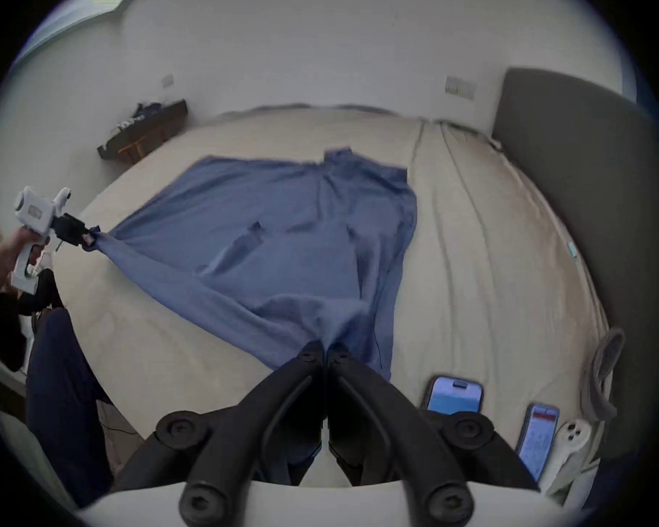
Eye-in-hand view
Q1. Locate the shirt with one point. (Use can't see it if it's out of view.)
A1. (279,236)

Q2. I need to know if pixel (342,84) is closer than 400 millimeters to the camera. Yes or no?
A2. no

